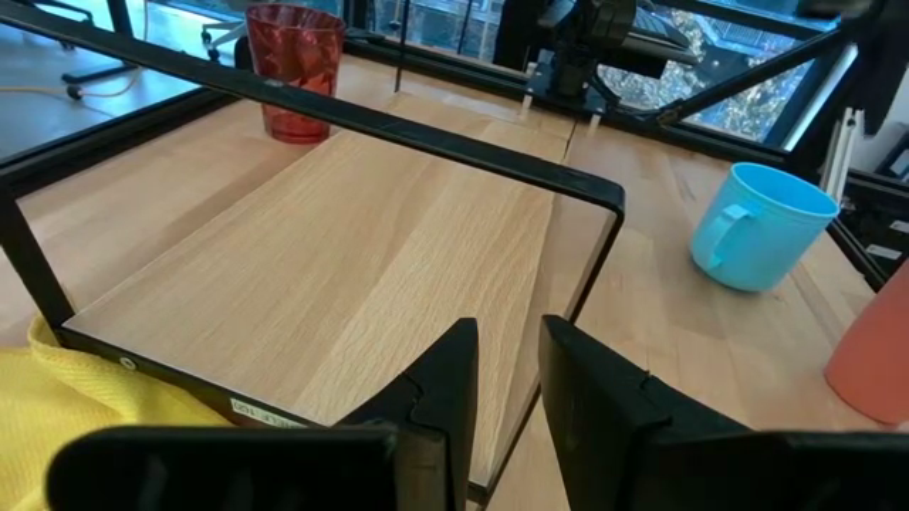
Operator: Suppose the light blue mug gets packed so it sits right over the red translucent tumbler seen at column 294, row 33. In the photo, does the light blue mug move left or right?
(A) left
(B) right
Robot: (A)
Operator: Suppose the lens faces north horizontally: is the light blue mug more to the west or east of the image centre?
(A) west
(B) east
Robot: (B)
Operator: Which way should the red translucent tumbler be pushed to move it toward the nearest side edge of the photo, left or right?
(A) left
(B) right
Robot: (A)
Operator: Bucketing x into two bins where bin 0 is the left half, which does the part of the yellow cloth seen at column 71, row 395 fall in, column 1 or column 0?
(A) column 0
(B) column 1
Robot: (A)
